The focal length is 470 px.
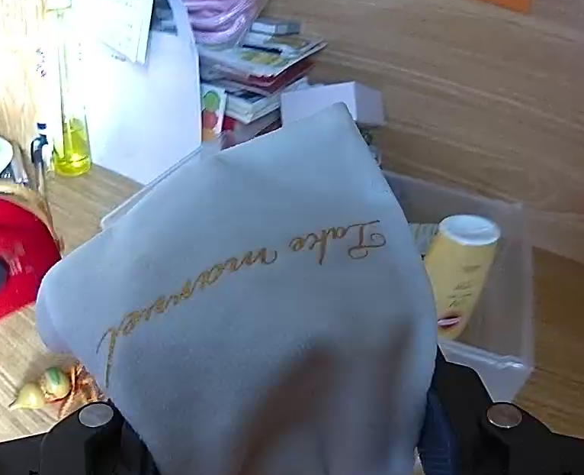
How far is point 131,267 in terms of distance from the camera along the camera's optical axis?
0.313ft

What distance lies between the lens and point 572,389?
11.19 inches

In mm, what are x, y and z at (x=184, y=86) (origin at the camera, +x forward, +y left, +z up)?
(374, 90, 125)

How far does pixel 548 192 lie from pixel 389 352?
0.379 metres

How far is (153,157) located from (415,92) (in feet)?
0.834

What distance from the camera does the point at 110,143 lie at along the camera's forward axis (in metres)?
0.455

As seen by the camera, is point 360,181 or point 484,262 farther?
point 484,262

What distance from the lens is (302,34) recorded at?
430mm

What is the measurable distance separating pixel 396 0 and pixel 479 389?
38.0 centimetres

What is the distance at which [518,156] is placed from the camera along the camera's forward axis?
1.287 feet

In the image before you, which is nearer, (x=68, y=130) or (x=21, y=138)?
(x=68, y=130)

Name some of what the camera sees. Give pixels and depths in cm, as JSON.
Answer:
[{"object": "red pouch", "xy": [20, 241], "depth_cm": 19.7}]

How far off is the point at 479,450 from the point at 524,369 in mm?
156

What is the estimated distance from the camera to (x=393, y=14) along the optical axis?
385 millimetres

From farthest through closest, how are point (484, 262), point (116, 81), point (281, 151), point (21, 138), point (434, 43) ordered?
point (21, 138)
point (116, 81)
point (434, 43)
point (484, 262)
point (281, 151)

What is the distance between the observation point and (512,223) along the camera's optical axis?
33.0cm

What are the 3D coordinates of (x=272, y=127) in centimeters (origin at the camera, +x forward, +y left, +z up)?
(42.3, 1.8, 10.0)

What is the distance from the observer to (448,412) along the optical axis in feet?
0.268
